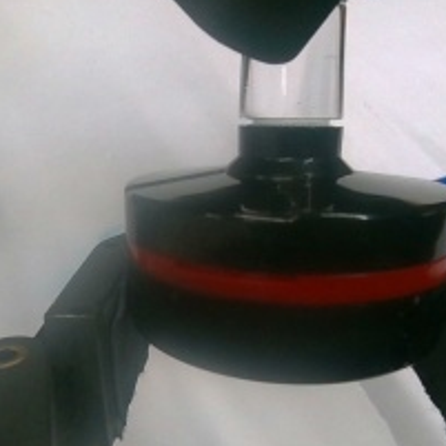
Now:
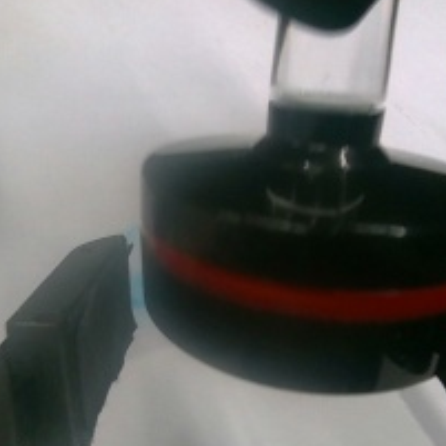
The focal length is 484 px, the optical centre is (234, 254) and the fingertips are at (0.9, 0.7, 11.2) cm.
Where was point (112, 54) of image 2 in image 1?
[101, 60]
